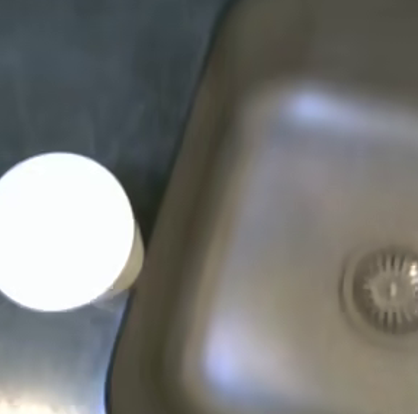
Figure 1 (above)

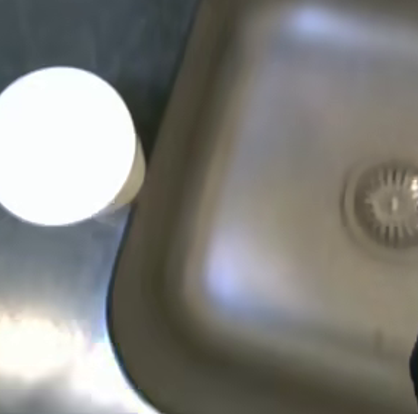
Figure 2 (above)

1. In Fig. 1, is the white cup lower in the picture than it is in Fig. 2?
yes
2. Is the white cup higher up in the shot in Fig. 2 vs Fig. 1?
yes
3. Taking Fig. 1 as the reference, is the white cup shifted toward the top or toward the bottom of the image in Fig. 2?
toward the top
